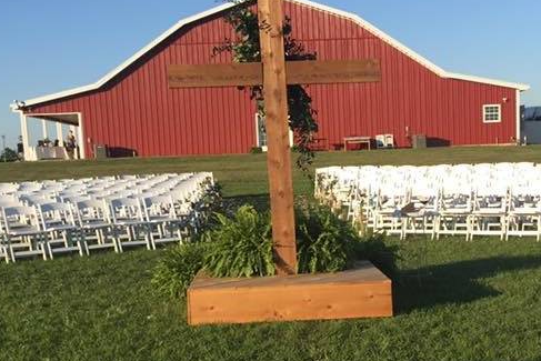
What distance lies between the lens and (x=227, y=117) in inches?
1280

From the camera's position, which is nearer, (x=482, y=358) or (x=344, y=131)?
(x=482, y=358)

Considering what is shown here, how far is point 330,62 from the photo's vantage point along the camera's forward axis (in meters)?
5.63

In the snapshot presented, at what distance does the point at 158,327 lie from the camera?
5.42 meters

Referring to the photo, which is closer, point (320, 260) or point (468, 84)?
point (320, 260)

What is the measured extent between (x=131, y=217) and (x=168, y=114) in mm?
22565

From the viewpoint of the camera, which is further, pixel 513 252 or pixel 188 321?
pixel 513 252

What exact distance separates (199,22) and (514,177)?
23647mm

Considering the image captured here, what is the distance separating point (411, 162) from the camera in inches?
985

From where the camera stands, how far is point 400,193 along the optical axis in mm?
10748

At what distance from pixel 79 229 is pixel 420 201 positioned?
590cm

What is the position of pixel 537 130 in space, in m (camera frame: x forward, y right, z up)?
(41.06, 17.94, 3.35)

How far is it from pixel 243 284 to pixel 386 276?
1.36 metres

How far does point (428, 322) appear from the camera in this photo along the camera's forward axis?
5184 mm

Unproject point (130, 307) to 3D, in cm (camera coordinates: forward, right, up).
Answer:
(617, -135, -122)

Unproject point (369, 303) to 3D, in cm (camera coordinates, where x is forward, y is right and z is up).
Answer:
(535, 85, -105)

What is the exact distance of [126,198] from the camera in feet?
35.5

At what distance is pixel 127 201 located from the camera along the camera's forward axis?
35.2 feet

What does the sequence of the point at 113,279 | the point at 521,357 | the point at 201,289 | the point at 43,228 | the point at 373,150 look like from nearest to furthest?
the point at 521,357, the point at 201,289, the point at 113,279, the point at 43,228, the point at 373,150

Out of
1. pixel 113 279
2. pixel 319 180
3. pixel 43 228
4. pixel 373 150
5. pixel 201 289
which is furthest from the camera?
pixel 373 150

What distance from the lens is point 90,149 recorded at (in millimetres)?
32329

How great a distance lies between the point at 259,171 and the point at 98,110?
12.0 m

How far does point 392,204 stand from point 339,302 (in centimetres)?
567
